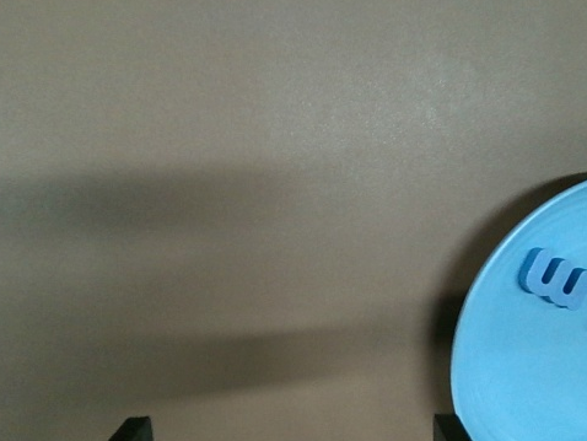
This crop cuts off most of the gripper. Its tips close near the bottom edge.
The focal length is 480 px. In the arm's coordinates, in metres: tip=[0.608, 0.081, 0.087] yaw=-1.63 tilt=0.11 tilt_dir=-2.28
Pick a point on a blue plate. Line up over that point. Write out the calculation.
Blue plate: pixel (566, 403)
Where the gripper would land: (288, 330)
Gap right in the picture ≈ 0.159 m
Gap up in the picture ≈ -0.052 m
Picture right, in the arm's axes = (cos(yaw), sin(yaw)) = (cos(-1.63), sin(-1.63)) = (-0.059, -0.998)
Picture up, in the arm's axes = (-sin(yaw), cos(yaw)) = (0.998, -0.059)
Move = gap right * picture right + gap up * picture up = 0.159 * (-0.059, -0.998) + (-0.052) * (0.998, -0.059) = (-0.061, -0.156) m
Target = tip + move = (0.608, 0.081) + (-0.061, -0.156) = (0.547, -0.075) m
Distance to move = sqrt((-0.061)^2 + (-0.156)^2) = 0.168 m
Already lined up (within 0.02 m)? 0.168 >= 0.02, so no
